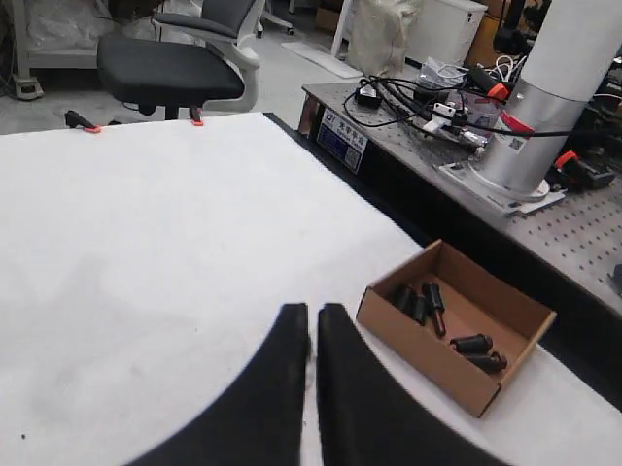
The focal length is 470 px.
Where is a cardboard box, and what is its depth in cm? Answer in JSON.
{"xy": [482, 305], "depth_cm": 56.5}
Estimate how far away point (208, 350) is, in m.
0.436
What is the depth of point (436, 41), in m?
4.618
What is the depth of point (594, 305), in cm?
54.4
